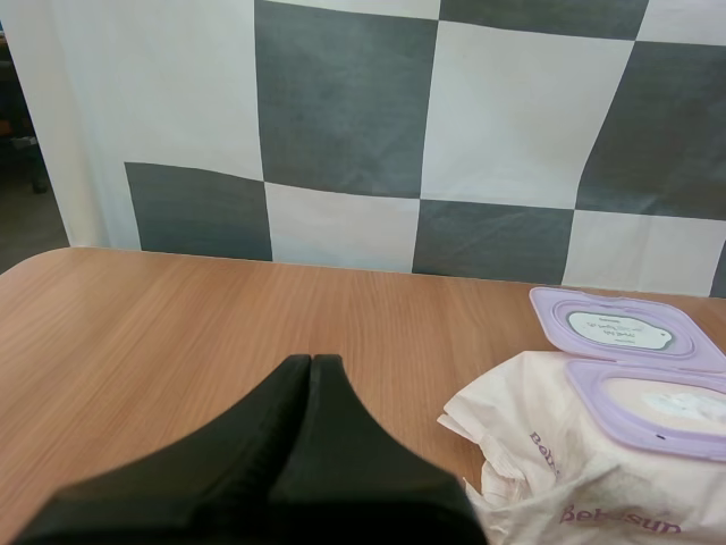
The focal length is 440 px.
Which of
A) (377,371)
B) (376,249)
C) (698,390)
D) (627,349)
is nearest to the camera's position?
(698,390)

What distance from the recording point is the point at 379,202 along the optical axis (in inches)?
17.01

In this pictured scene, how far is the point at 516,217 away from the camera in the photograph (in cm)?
43.6

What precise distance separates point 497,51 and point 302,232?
245 mm

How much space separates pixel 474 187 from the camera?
42.6 centimetres

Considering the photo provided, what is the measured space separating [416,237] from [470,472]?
240mm

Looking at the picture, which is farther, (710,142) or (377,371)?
(710,142)

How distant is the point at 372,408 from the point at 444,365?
7.2 centimetres

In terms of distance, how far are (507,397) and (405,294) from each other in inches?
7.41

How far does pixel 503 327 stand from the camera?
38.7 centimetres

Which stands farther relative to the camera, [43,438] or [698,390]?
[43,438]

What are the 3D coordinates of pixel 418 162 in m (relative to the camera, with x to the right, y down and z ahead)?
(0.044, -0.102, 0.418)

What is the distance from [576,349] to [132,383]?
29.4 cm

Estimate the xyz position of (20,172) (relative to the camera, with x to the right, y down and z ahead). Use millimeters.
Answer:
(-1741, -491, 2171)

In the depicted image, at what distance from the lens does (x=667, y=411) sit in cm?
21.2

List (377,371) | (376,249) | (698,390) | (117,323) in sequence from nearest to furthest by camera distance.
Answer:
(698,390), (377,371), (117,323), (376,249)

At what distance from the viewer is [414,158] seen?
1.366ft

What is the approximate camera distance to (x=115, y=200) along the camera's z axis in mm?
466

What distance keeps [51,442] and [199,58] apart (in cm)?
31.6

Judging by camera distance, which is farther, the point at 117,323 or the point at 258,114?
the point at 258,114

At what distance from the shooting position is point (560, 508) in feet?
0.616

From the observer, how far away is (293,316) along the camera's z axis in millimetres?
383

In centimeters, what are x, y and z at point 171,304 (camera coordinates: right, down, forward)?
(-17.7, 3.0, 39.0)
